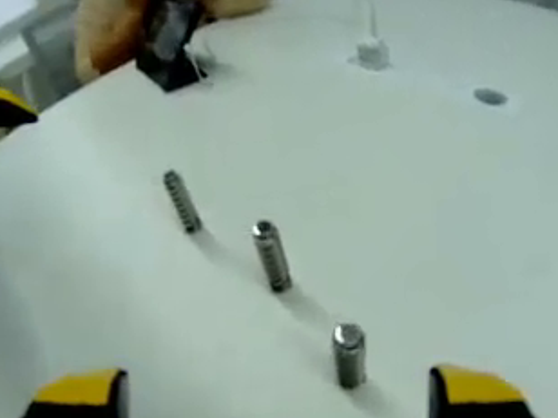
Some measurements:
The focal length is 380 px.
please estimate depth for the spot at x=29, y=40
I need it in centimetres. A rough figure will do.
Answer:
100 cm.
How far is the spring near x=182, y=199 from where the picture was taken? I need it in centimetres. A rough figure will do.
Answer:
About 29 cm from the camera.
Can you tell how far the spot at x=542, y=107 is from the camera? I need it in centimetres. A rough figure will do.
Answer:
The camera is 36 cm from the spot at x=542, y=107.
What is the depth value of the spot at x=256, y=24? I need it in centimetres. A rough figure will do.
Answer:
Somewhere near 76 cm.
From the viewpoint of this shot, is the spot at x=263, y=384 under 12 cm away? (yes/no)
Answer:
no
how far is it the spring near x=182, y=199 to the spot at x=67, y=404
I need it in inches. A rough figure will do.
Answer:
About 9 in.
